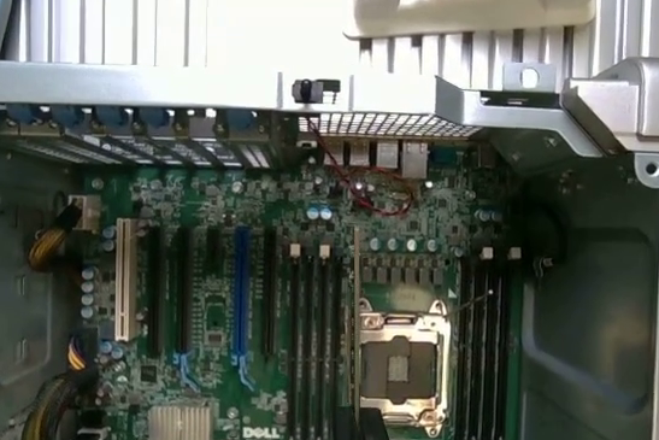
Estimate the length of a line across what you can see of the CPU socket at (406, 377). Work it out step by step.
True size ≈ 8.2 cm
Endpoints: (406, 314), (406, 424)
Size in the image = 424 - 314 = 110 px
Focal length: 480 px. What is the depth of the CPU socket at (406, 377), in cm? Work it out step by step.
Depth = focal length * true size / size in the image = 480 * 8.2 / 110 = 35.8 cm
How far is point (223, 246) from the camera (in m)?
0.345
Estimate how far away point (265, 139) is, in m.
0.237
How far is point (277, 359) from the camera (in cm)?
34.9
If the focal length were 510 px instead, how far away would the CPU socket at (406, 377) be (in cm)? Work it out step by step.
Depth = focal length * true size / size in the image = 510 * 8.2 / 110 = 38.0 cm
